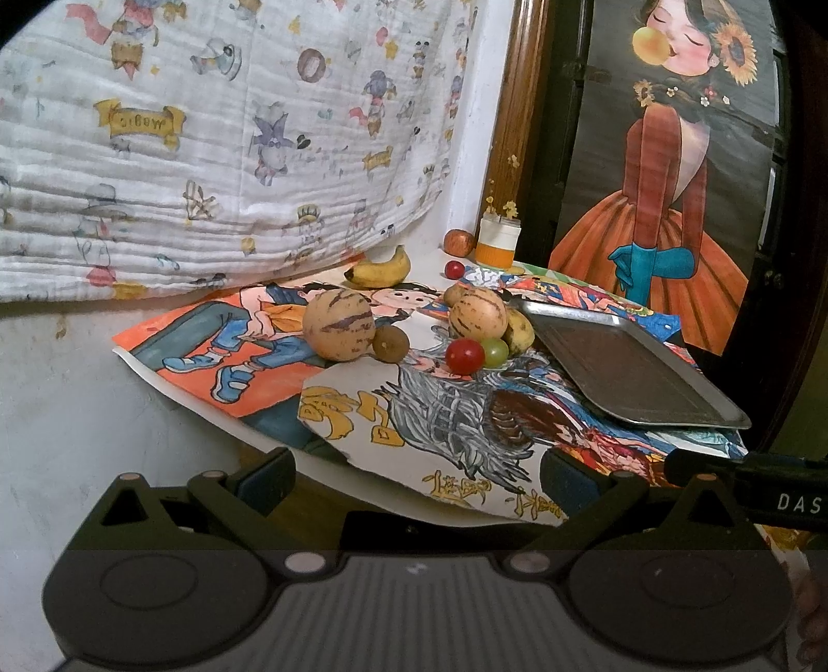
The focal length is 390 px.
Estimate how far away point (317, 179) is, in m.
0.34
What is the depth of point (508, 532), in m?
0.14
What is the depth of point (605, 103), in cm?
77.6
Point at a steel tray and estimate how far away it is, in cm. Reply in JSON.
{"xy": [622, 369], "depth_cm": 37.3}
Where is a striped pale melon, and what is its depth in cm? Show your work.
Location: (337, 323)
Endpoints: (335, 289), (341, 361)
Apparent size = sqrt((341 - 335)**2 + (361 - 289)**2) = 72 px
Real size ~ 4.9 cm
Distance from the camera = focal length * real size / apparent size = 390 * 4.9 / 72 = 26.5 cm
